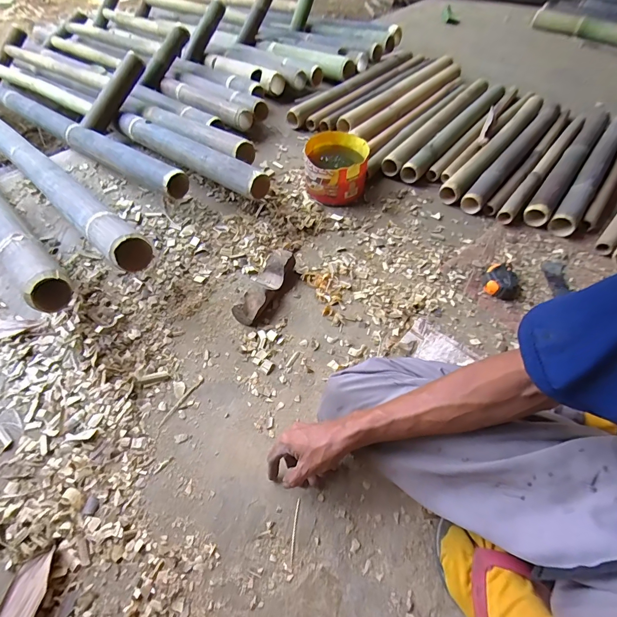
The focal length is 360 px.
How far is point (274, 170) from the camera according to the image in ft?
3.013

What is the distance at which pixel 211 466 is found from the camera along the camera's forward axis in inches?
20.13

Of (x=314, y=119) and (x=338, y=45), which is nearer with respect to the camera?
(x=314, y=119)

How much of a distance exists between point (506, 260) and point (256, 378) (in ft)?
1.814

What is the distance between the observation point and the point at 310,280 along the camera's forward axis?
0.709m

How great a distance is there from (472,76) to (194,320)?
1.504m

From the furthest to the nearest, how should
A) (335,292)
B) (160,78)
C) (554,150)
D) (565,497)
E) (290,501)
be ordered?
(160,78), (554,150), (335,292), (290,501), (565,497)

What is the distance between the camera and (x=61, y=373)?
1.859ft

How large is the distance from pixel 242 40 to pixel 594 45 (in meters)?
1.200

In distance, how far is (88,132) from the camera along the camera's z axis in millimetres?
875

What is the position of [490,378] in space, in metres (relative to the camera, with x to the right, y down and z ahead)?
(0.186, 0.072, 0.368)

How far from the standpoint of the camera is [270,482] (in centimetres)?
50.0

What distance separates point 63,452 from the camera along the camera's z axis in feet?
1.653

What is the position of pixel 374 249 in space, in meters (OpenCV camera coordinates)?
(0.140, -0.124, 0.763)

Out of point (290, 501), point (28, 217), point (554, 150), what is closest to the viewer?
point (290, 501)

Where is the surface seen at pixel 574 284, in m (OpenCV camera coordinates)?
(0.508, -0.045, 0.689)

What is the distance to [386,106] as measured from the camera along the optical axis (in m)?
1.038

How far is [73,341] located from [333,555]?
0.510 m

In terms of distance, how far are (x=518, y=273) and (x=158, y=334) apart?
694 mm

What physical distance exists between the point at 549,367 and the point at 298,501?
14.00 inches

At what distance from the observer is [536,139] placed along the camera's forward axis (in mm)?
920

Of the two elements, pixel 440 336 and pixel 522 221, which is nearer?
pixel 440 336
